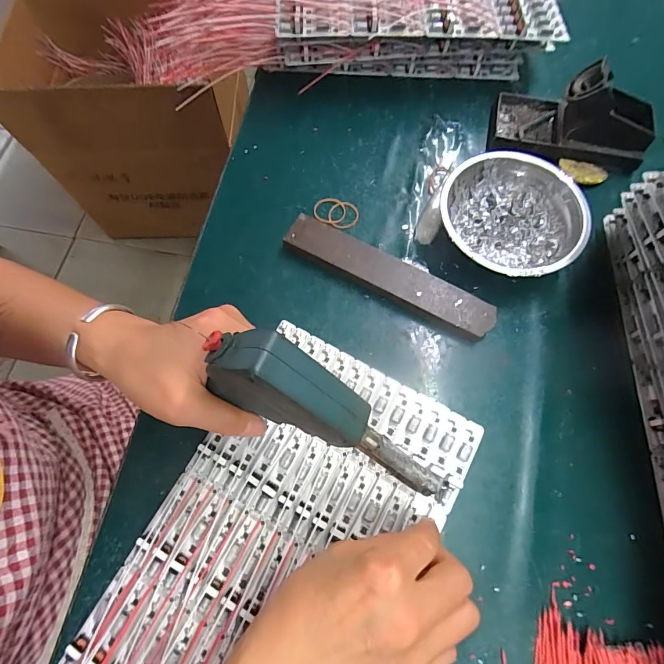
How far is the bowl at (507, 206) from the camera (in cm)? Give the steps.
Opposite edges: (440, 214), (591, 214)
True size: about 13.9 cm
Size in the image = 591 - 440 = 151 px
Focal length: about 380 px
Distance from the camera = focal length * true size / size in the image = 380 * 13.9 / 151 = 35.0 cm
